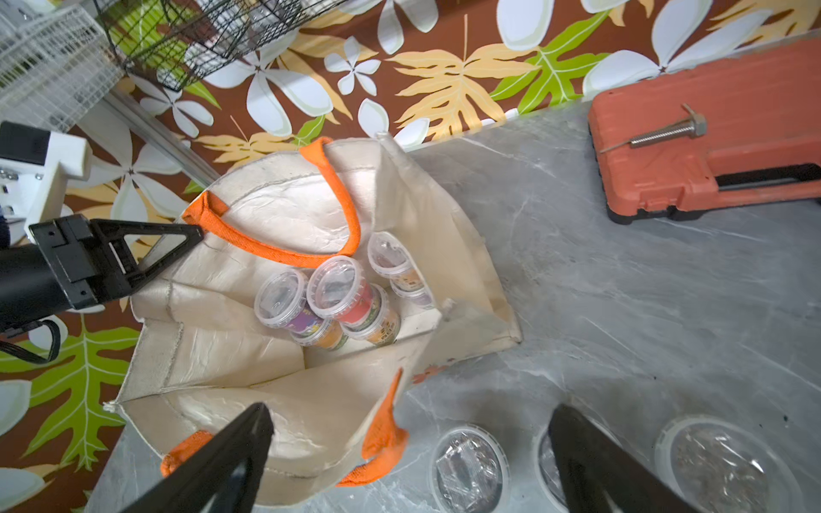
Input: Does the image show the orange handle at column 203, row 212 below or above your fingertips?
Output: above
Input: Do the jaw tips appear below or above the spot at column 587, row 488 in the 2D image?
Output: above
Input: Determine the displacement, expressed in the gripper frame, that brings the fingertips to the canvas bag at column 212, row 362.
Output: left: 19.4 cm, down: 12.5 cm, forward: 14.5 cm
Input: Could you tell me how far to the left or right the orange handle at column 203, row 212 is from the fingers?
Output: left: 21.2 cm
